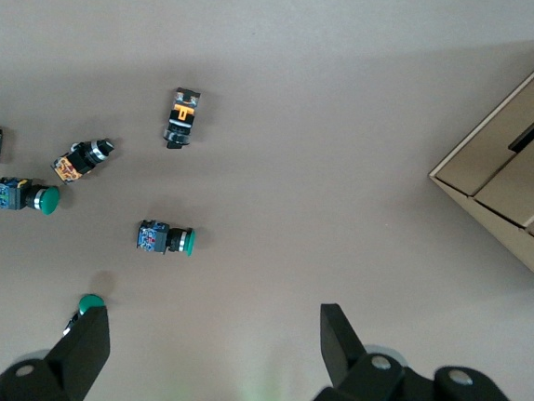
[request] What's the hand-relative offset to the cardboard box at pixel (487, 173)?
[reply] 32 cm right; 3 cm up; 27 cm forward.
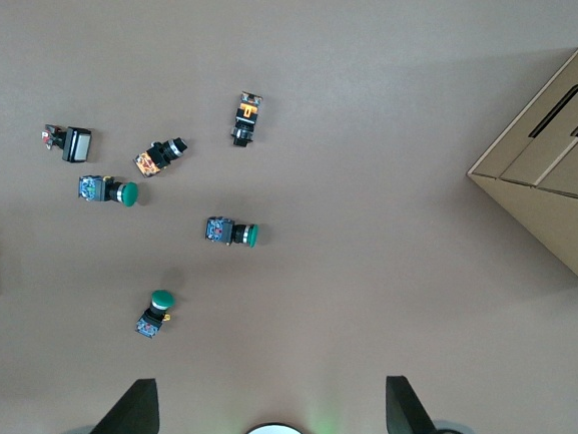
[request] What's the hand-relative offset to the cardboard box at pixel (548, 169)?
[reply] 31 cm right; 11 cm up; 30 cm forward.
